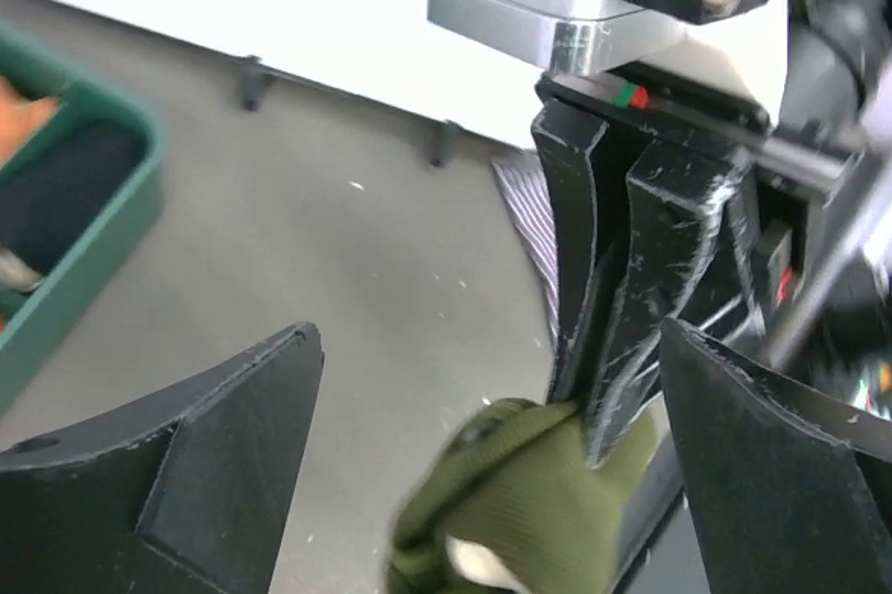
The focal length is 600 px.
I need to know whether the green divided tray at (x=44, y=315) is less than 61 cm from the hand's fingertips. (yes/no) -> Yes.
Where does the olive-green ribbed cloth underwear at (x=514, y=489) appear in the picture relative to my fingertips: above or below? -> In the picture, the olive-green ribbed cloth underwear at (x=514, y=489) is below the fingertips.
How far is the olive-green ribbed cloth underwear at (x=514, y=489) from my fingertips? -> Around 6.1 cm to the olive-green ribbed cloth underwear at (x=514, y=489).
